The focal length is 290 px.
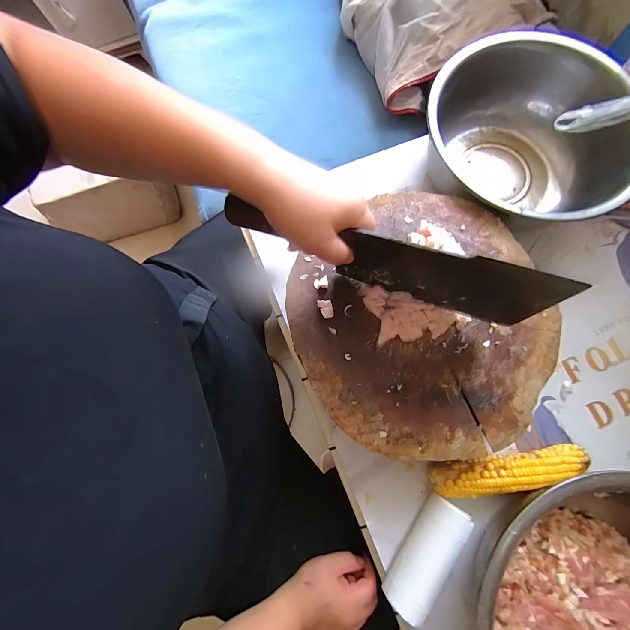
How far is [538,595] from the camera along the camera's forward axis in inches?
11.23

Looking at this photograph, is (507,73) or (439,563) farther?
(507,73)

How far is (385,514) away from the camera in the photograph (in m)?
0.366

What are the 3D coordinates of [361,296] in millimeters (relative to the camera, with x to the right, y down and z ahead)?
(54, -21, 337)

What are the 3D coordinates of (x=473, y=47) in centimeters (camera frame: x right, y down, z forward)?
(21.9, -37.0, 40.3)

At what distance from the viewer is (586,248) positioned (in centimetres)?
44.7

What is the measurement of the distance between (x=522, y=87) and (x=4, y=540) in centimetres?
69.9

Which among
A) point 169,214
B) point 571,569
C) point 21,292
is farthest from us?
point 169,214

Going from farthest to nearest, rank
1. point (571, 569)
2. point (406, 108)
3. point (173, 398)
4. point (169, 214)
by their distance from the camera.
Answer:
point (169, 214), point (406, 108), point (571, 569), point (173, 398)

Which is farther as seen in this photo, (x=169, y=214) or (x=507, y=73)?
(x=169, y=214)

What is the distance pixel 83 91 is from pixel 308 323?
26.4 centimetres

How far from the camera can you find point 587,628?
0.263 m

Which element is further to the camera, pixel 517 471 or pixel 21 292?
pixel 517 471

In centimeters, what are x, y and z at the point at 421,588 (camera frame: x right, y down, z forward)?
(11.4, 29.3, 31.3)

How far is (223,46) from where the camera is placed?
2.542 feet

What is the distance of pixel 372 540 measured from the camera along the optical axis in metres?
0.364

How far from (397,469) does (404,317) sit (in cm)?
20.4

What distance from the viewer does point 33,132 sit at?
21.8 centimetres

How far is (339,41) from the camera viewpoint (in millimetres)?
740

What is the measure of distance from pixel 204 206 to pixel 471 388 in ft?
2.137

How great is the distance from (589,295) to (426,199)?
296mm

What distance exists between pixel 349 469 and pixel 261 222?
321mm

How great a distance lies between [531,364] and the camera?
0.320 meters
